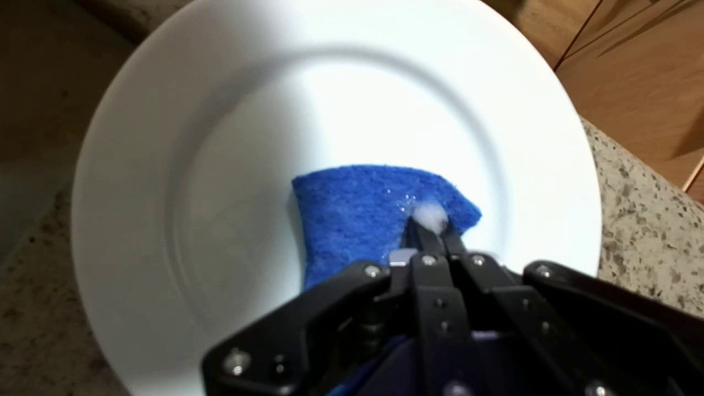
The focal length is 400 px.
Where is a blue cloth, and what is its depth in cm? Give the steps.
Pixel: (347, 220)
Endpoints: (303, 233), (451, 184)
Size in the image = sqrt((451 - 303)^2 + (233 - 184)^2) = 156 px
Actual size: about 6.7 cm
Depth = focal length * actual size / size in the image = 400 * 6.7 / 156 = 17.2 cm
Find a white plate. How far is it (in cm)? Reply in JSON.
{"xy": [138, 192], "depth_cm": 16.2}
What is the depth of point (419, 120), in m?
0.177
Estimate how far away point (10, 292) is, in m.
0.177
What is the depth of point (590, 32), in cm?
93.5
